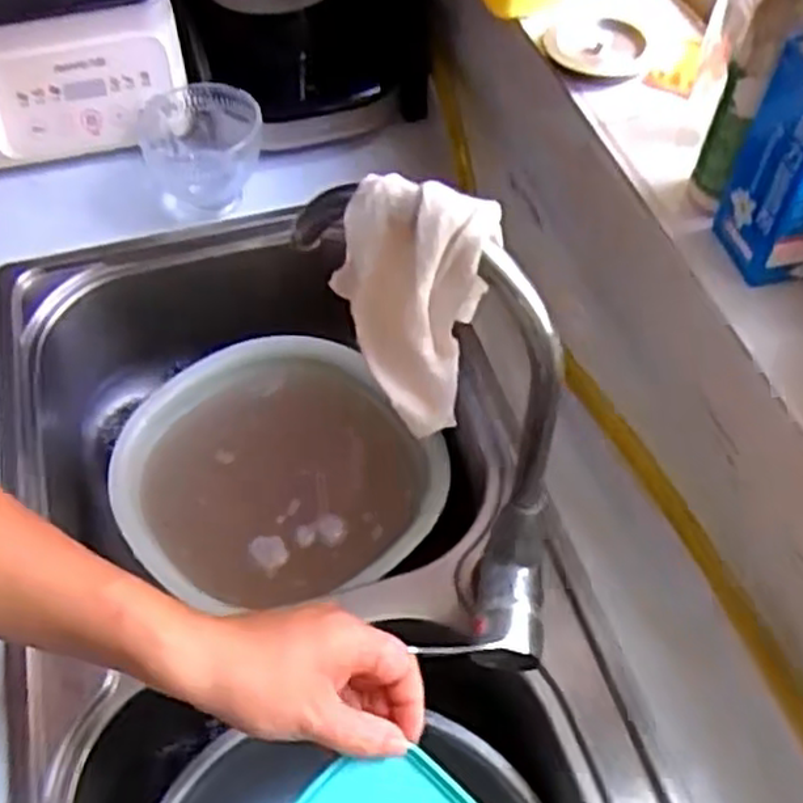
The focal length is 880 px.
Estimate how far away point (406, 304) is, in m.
0.394
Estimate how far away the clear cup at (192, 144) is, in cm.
81.6
